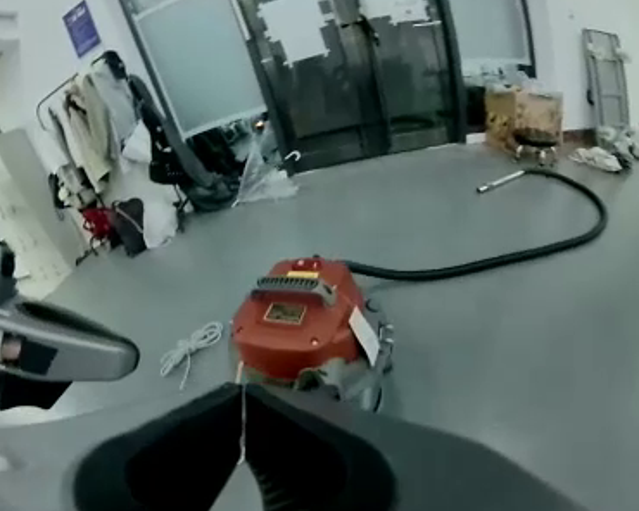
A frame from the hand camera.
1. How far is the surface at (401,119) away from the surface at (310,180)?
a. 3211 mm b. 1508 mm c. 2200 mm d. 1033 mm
d
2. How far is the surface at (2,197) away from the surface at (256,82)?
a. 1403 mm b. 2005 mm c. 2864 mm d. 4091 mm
c
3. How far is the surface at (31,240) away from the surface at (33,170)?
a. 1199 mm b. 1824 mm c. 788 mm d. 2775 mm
c
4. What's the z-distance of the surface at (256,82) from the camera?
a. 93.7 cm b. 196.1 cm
b
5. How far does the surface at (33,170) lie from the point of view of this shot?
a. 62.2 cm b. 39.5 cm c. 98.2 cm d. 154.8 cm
d
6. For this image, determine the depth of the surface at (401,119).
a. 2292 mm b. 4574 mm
a
